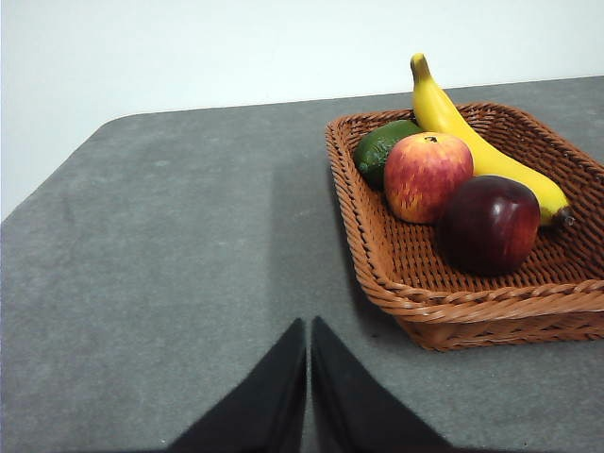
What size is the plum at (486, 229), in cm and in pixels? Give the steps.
True size ≈ 6.6 cm
Opposite edges: (468, 271), (509, 179)
Size in the image = √((509 - 468)² + (271 - 179)²) = 101 px
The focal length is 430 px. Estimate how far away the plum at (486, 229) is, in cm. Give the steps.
Distance from the camera = focal length · true size / size in the image = 430 · 6.6 / 101 = 28.1 cm
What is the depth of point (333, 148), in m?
0.379
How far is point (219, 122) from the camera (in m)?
0.649
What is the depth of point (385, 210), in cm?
37.3
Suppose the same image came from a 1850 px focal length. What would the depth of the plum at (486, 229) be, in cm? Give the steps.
Distance from the camera = focal length · true size / size in the image = 1850 · 6.6 / 101 = 120.9 cm
